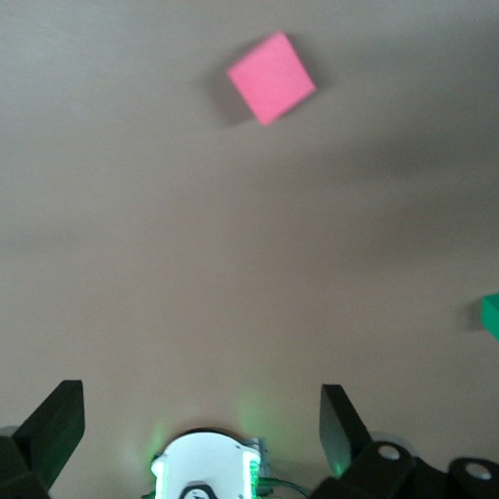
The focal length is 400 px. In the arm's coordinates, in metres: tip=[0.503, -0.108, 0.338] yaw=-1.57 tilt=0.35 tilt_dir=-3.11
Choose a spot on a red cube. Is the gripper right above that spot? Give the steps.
Red cube: at (271, 79)
Going straight down, the gripper lands at: (214, 181)
Gap right in the picture: about 0.057 m
Gap up in the picture: about 0.113 m
Picture right, in the arm's axes = (cos(yaw), sin(yaw)) = (cos(-1.57), sin(-1.57)) = (0.001, -1.000)
Picture up, in the arm's axes = (-sin(yaw), cos(yaw)) = (1.000, 0.001)
Move = gap right * picture right + gap up * picture up = 0.057 * (0.001, -1.000) + 0.113 * (1.000, 0.001) = (0.113, -0.057) m
New position = tip + move = (0.503, -0.108) + (0.113, -0.057) = (0.616, -0.165) m
Length of the move = sqrt(0.113^2 + (-0.057)^2) = 0.127 m
Lined up (within 0.02 m)? 0.127 >= 0.02, so no
